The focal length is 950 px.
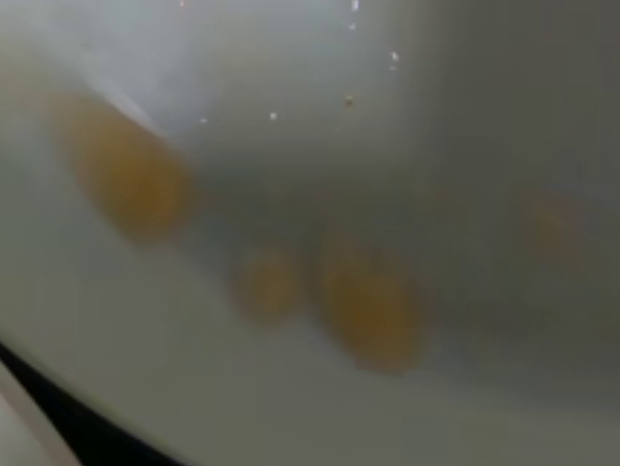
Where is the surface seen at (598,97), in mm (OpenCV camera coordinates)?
(26, -12, 95)

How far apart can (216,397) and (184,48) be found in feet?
0.105

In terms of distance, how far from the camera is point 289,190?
0.299ft

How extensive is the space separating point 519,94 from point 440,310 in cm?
2.1

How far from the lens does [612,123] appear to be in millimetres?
96

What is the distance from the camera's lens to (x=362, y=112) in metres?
0.092

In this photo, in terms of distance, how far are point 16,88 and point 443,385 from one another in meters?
0.049

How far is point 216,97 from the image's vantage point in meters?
0.089

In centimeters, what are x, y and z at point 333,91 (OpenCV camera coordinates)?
(0.2, -1.3, 9.1)

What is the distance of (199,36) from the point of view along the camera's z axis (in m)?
0.088

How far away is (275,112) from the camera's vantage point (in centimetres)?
9.0

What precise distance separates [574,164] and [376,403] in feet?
0.098

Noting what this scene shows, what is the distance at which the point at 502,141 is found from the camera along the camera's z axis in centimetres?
9.5

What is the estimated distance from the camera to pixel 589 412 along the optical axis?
94mm

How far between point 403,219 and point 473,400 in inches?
0.72

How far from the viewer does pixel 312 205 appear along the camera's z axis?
92mm

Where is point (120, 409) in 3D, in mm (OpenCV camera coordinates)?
(-17, 15, 81)
